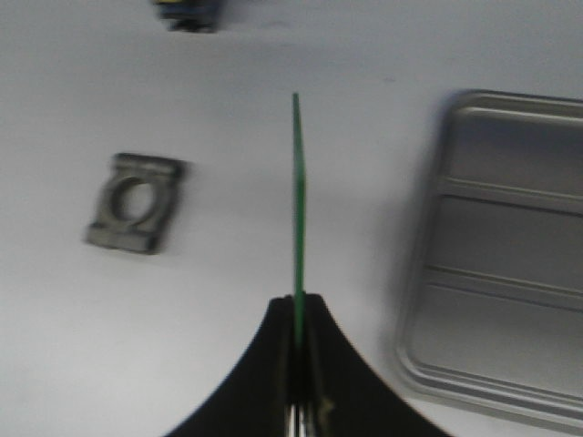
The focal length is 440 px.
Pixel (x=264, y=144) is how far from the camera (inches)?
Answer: 9.3in
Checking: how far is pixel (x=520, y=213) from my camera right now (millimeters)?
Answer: 207mm
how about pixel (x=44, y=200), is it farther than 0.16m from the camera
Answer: yes
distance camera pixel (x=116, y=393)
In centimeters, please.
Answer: 21.4cm
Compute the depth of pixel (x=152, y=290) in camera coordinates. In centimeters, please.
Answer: 22.5cm
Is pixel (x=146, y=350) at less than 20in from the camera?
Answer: yes
